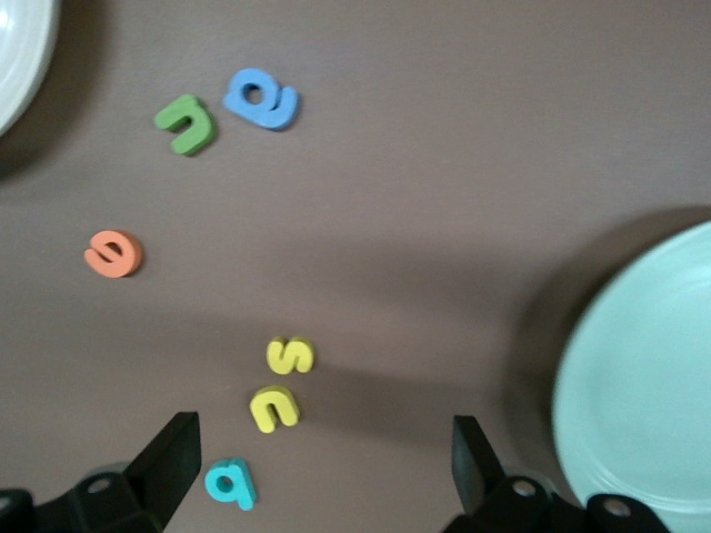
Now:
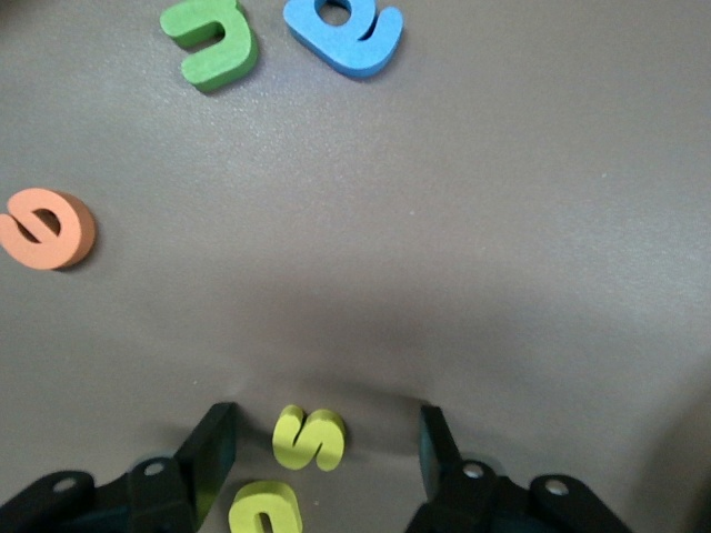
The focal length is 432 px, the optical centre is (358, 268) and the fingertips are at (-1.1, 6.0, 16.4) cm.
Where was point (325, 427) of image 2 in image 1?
[299, 346]
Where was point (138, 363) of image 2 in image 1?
[180, 325]
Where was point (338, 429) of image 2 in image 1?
[306, 346]
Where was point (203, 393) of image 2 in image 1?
[222, 338]
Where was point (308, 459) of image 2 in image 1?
[291, 366]
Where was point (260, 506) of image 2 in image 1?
[268, 400]
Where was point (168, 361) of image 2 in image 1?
[197, 321]
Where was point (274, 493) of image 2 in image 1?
[275, 391]
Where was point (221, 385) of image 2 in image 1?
[232, 331]
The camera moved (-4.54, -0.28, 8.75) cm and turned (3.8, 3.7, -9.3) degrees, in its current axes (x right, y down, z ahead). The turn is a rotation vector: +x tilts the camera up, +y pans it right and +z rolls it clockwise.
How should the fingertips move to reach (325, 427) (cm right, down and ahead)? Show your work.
In image 1: (299, 346)
Lens distortion: small
Without the rotation = (299, 346) rotated by (-3.8, -3.7, 9.3) degrees = (255, 364)
Disparity in x = 255 − 325 = -70 px
Pixels from centre = 255 − 358 = -103 px
Depth = (focal length × move right − pixels from centre × move ahead) / disparity = (432 × (-4.54) − (-103) × 8.75) / (-70) = (-1961.28 − (-901.25)) / (-70) = -1060.03 / (-70) = 15.1 cm
Right of the camera = (x − centre x) × depth / focal length = (325 − 358) × 15.1 / 432 = -1.2 cm
Down from the camera = (y − centre y) × depth / focal length = (427 − 268) × 15.1 / 432 = 5.6 cm
From the fingertips = (right, down, depth) − fingertips = (-1.2, 5.6, 15.1) − (-1.1, 6.0, 16.4) = (-0.1, -0.4, -1.3) cm
If I closed now, would that point be between the fingertips? yes
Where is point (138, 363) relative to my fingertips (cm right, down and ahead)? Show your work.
In image 1: (180, 325)
Lens distortion: small
Without the rotation = (180, 325) rotated by (-3.8, -3.7, 9.3) degrees = (135, 323)
Disparity in y = 323 − 363 = -40 px
Pixels from centre = 323 − 268 = 55 px
Depth = (focal length × move down − pixels from centre × move ahead) / disparity = (432 × (-0.28) − 55 × 8.75) / (-40) = (-120.96 − 481.25) / (-40) = -602.21 / (-40) = 15.1 cm
Right of the camera = (x − centre x) × depth / focal length = (138 − 358) × 15.1 / 432 = -7.7 cm
Down from the camera = (y − centre y) × depth / focal length = (363 − 268) × 15.1 / 432 = 3.3 cm
From the fingertips = (right, down, depth) − fingertips = (-7.7, 3.3, 15.1) − (-1.1, 6.0, 16.4) = (-6.6, -2.7, -1.3) cm
If I closed now, would that point be between the fingertips? no
